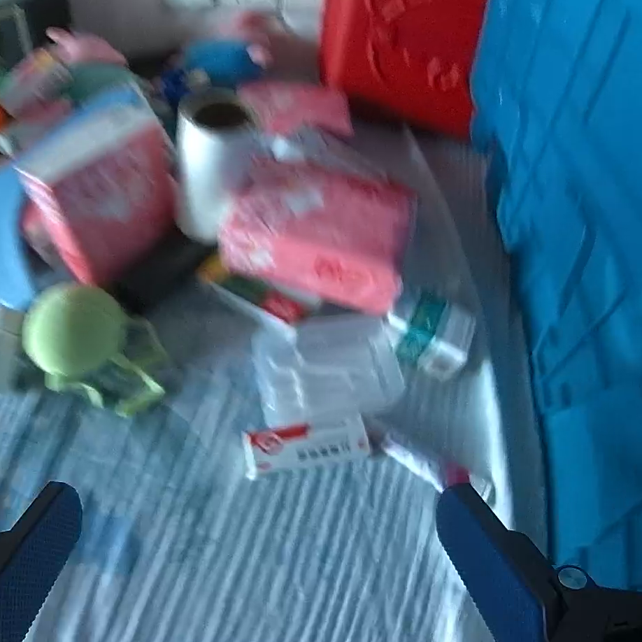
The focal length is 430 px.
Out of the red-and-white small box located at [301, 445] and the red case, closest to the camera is the red-and-white small box.
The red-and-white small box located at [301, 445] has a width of 2.7 cm.
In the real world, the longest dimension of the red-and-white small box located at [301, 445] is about 7.4 cm.
